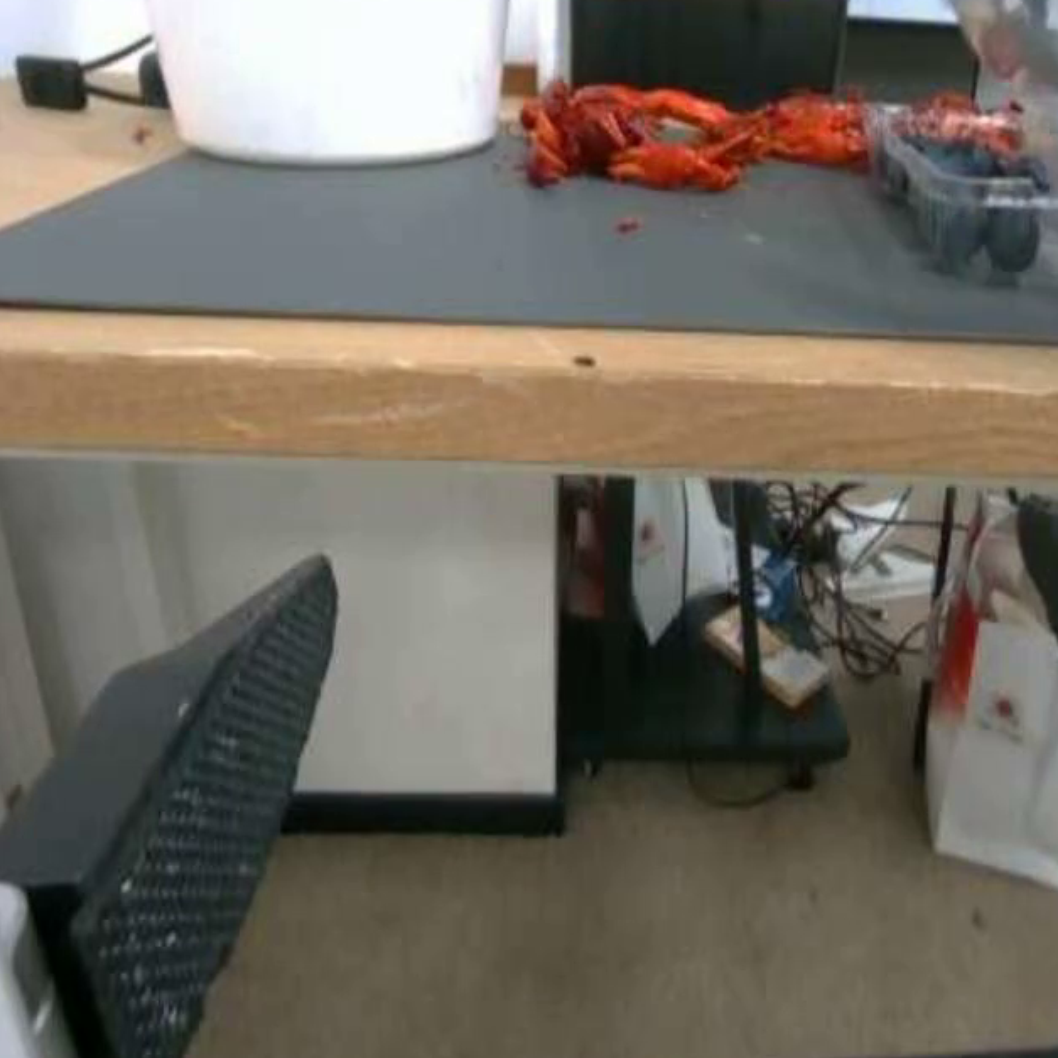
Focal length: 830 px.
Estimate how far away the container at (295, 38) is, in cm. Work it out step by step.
Real size ≈ 18.4 cm
Edges: (154, 29), (501, 53)
Size in the image = √((501 − 154)² + (53 − 29)²) = 348 px
Distance = focal length × real size / size in the image = 830 × 18.4 / 348 = 43.9 cm
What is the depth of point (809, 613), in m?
1.431
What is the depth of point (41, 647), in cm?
101.7
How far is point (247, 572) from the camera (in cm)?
100.9
